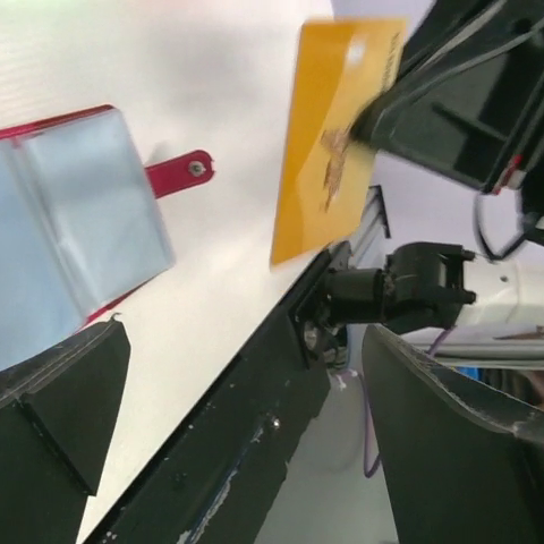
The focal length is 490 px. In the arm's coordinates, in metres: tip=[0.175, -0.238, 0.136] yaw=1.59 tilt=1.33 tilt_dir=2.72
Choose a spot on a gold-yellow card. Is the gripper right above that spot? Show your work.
Gold-yellow card: pixel (349, 48)
Going straight down, the gripper lands at: (0, 340)
Error right in the image: about 0.004 m
Error up in the image: about 0.086 m
Image right, in the arm's axes = (cos(yaw), sin(yaw)) = (cos(1.59), sin(1.59)) = (-0.019, 1.000)
Image up, in the arm's axes = (-sin(yaw), cos(yaw)) = (-1.000, -0.019)
Move = error right * image right + error up * image up = 0.004 * (-0.019, 1.000) + 0.086 * (-1.000, -0.019) = (-0.086, 0.002) m
New position = tip + move = (0.175, -0.238) + (-0.086, 0.002) = (0.089, -0.236) m
Length of the move = sqrt((-0.086)^2 + 0.002^2) = 0.086 m
Lined up (within 0.02 m)? 0.086 >= 0.02, so no
